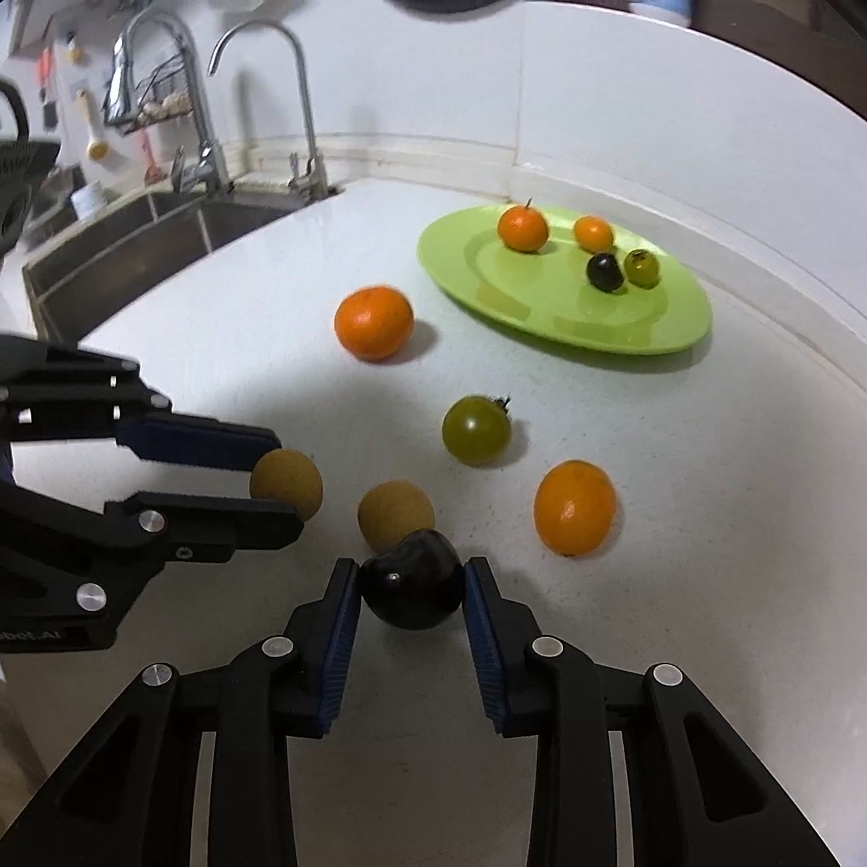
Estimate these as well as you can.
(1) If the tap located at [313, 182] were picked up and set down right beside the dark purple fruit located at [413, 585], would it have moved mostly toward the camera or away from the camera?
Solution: Toward the camera
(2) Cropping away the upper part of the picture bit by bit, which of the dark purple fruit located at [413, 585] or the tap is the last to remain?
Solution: The dark purple fruit
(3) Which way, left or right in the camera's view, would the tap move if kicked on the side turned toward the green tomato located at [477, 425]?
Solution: Left
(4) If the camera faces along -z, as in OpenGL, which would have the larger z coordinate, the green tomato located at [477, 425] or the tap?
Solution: The green tomato
